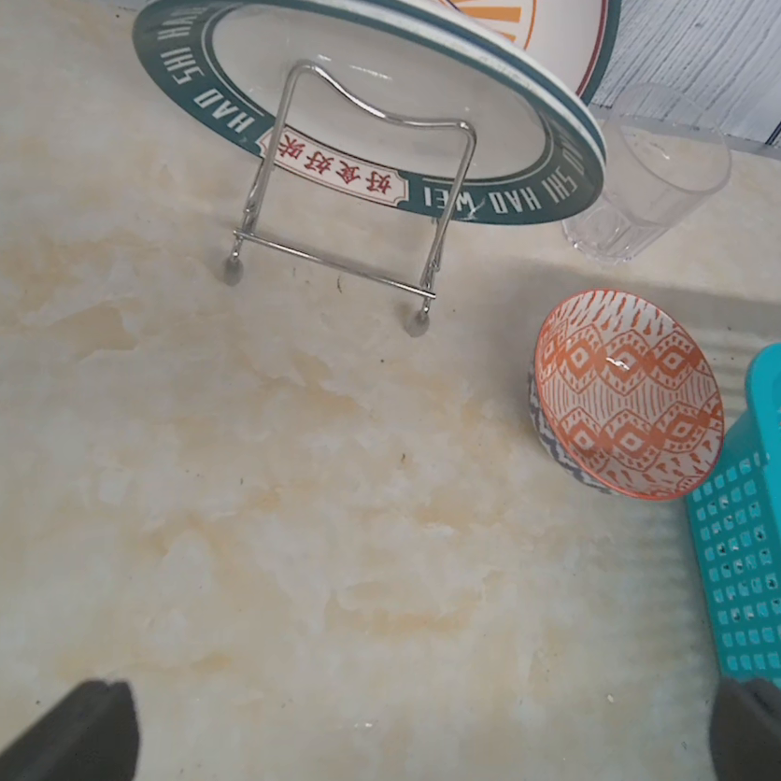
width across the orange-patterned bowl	11 cm.
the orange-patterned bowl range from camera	39 cm.
